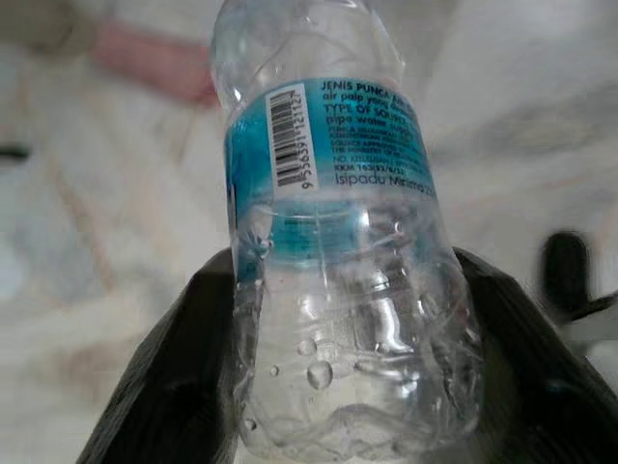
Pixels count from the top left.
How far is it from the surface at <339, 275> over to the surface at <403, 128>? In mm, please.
36 mm.
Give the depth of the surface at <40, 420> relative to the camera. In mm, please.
810 mm.
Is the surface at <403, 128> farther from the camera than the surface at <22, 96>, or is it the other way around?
The surface at <22, 96>.
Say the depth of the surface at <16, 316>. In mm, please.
810 mm.
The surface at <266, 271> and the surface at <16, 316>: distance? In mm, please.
962 mm.
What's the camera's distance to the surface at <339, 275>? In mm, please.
72 mm.
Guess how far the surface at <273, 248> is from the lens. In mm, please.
75 mm.
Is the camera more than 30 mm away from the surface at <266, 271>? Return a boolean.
True
